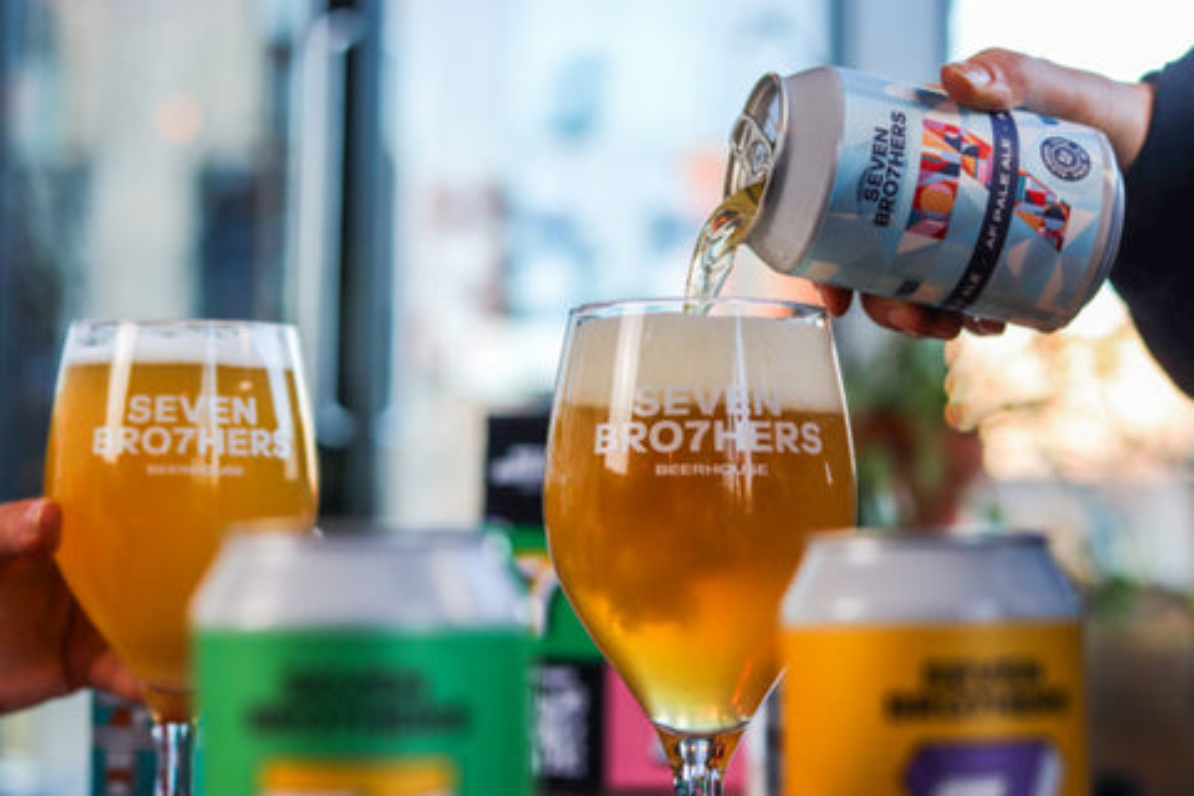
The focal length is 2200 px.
Which object is physically larger, the silver beer can @ (926, 197) or the beer foam @ (705, 356)?
silver beer can

Can the hand, opened 20 centimetres, get around the hazy golden beer @ (695, 498)?
Yes

Width of the can pull tab @ (747, 155) please. In cm, please. Leave out the unit.
1.3

Looking at the picture, what's the actual width of the silver beer can @ (926, 197)? In cm, please. Leave out the unit.
5.8

Along the viewing direction, how far away is the hazy golden beer @ (695, 498)? In cm, please. Leave out the unit.
58.4

What is the distance between the camera and the silver beer can @ (926, 197)? In cm, please. Leave out the unit.
63.4

